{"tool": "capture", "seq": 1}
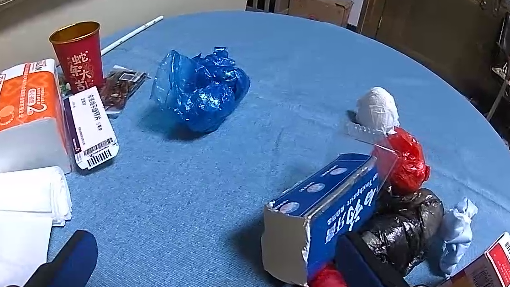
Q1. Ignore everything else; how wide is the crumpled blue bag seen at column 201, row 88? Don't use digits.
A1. Nine centimetres

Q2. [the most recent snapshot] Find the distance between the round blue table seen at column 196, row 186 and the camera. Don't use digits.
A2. Twenty-five centimetres

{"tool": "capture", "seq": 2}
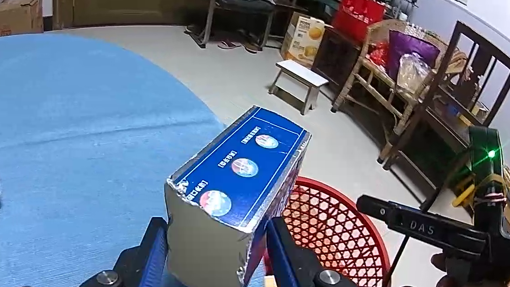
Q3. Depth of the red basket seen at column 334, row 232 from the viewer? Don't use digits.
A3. Thirty-seven centimetres

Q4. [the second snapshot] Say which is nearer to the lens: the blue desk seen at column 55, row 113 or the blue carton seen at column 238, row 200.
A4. The blue carton

